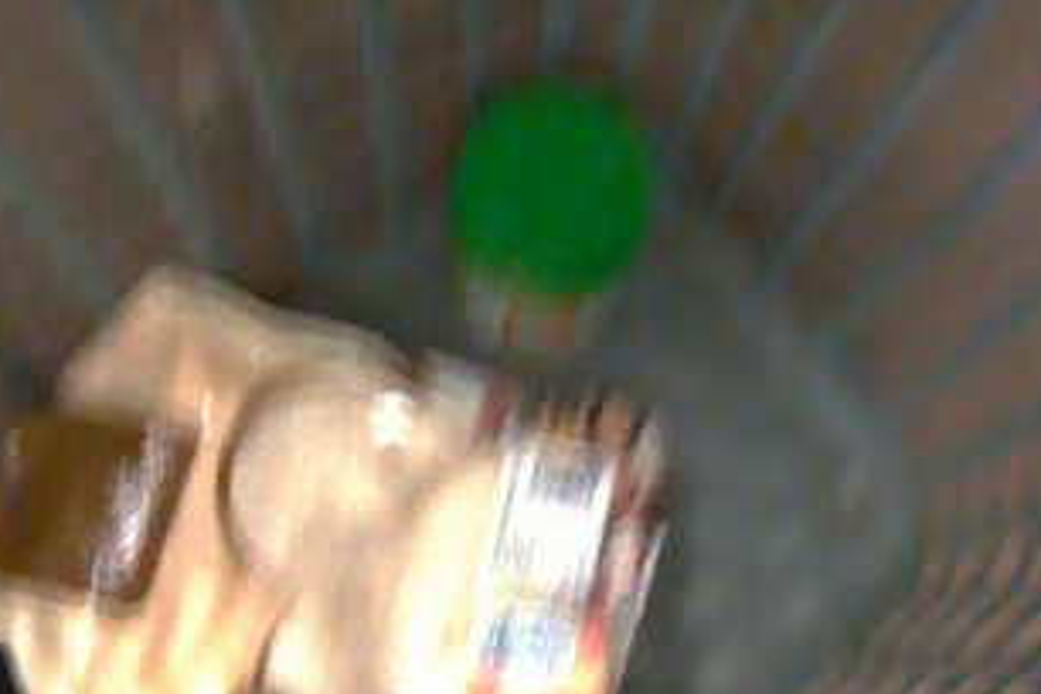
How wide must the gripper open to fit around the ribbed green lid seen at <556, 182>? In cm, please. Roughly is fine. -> 7 centimeters
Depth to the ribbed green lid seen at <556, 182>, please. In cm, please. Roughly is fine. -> 37 centimeters
